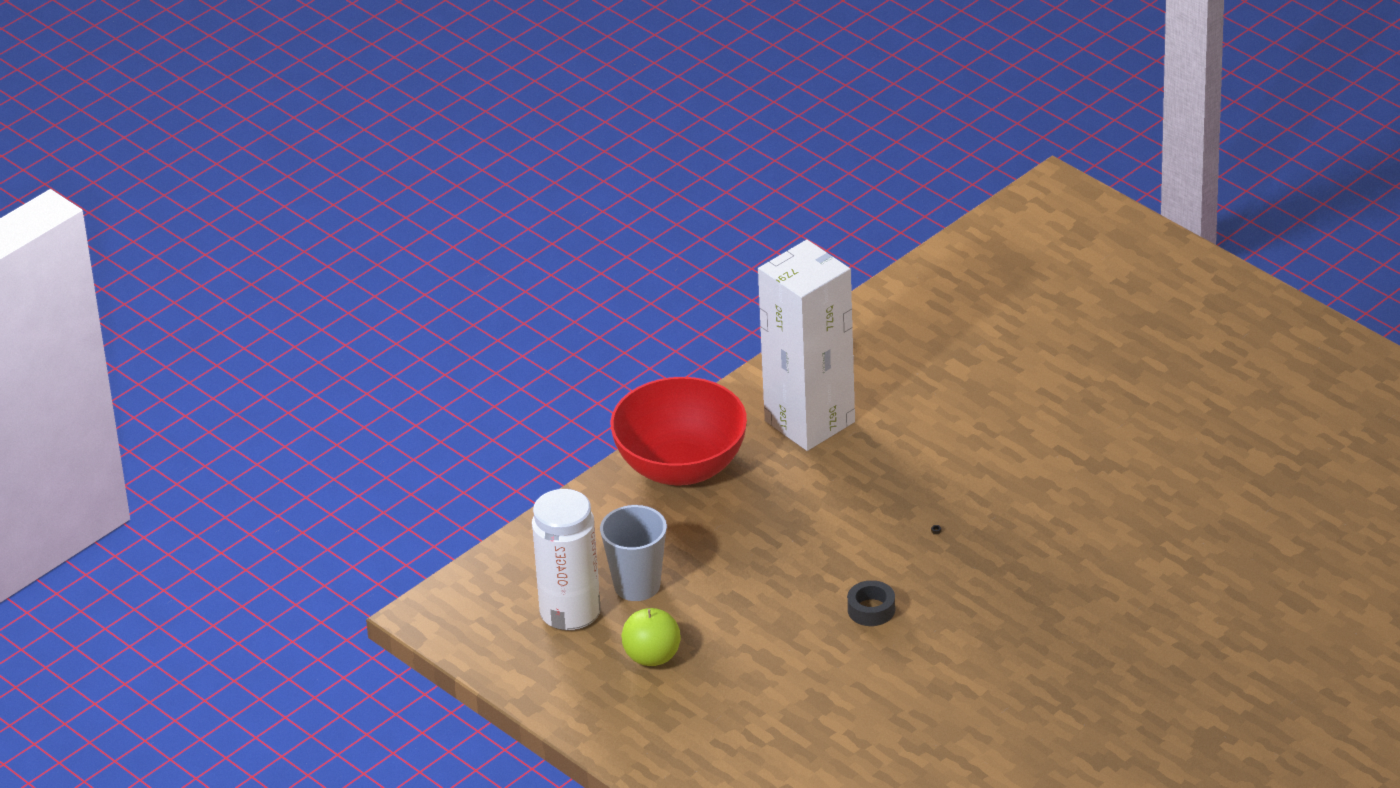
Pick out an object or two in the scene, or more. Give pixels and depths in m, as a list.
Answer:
- box (807,344): 5.205 m

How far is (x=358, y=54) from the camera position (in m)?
7.459

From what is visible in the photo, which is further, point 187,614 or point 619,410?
point 187,614

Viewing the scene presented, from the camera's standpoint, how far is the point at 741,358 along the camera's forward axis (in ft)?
22.566

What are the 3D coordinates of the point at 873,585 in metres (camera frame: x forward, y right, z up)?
(5.102, 0.178, -0.197)

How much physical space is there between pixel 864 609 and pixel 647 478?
1.069 ft

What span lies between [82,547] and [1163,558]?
77.62 inches

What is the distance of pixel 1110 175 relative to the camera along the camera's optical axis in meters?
7.158

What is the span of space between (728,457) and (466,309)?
181.0 cm

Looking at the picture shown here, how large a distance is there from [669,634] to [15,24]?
2.843 metres

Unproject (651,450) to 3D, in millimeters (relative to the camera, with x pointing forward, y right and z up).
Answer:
(5299, -52, -60)

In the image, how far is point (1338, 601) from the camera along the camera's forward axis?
508.2 centimetres

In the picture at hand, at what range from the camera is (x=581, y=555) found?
5.030m

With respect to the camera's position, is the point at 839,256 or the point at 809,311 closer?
the point at 809,311

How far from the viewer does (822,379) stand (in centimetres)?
525.2

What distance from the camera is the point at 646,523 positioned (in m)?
5.124

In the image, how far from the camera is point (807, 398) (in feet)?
17.225
